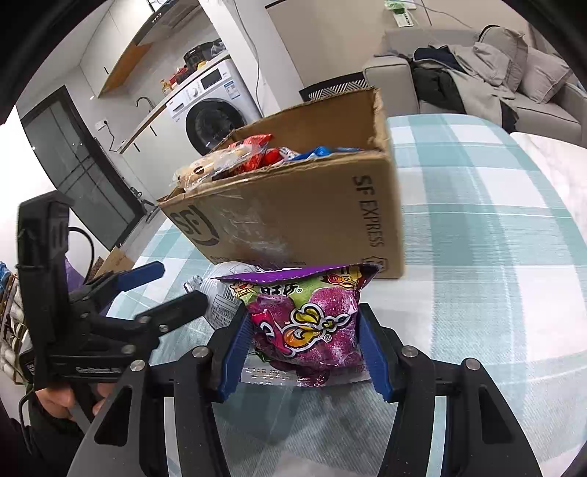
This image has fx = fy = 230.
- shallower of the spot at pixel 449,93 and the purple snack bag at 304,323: The purple snack bag at 304,323
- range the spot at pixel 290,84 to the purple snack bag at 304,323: 64.6in
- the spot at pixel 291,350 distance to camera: 4.2in
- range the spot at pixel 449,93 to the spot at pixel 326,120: 31.7in
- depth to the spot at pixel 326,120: 8.7in
